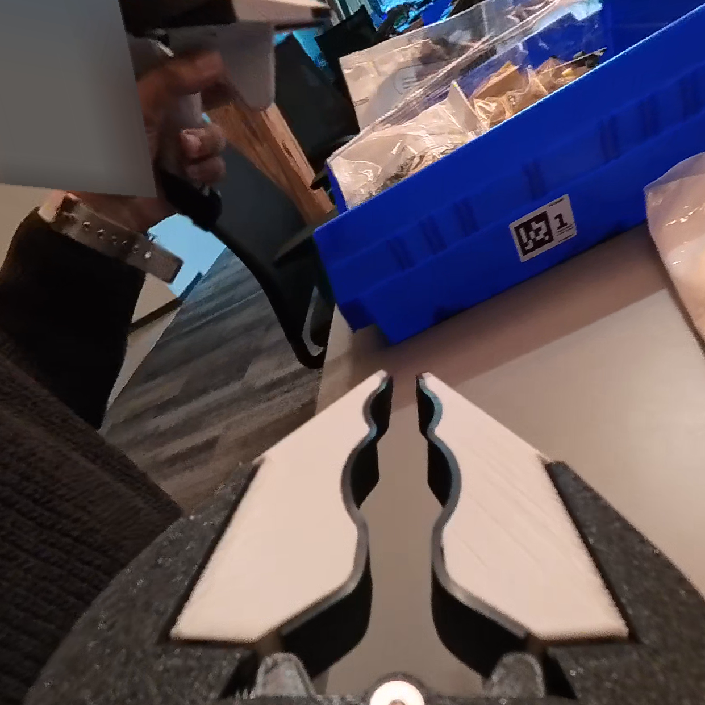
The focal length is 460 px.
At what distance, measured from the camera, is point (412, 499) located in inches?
8.89

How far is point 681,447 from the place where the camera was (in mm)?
168

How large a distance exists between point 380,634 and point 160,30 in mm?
354

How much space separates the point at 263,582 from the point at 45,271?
356 mm

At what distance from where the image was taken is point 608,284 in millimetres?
275

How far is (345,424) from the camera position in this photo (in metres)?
0.108

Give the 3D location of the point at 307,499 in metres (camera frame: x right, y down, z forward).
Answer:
(-0.008, 0.029, 0.085)

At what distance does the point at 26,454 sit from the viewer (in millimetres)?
233

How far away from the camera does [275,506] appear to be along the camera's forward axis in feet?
0.276

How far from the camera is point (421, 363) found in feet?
1.043

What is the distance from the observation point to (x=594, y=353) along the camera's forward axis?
236 mm

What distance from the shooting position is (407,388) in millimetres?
304

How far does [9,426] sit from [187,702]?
0.230 metres

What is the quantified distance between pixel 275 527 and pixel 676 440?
17.6 cm

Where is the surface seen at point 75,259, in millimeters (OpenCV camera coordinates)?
(-185, -57, 358)

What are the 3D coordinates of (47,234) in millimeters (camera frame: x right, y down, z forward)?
(-198, -71, 351)
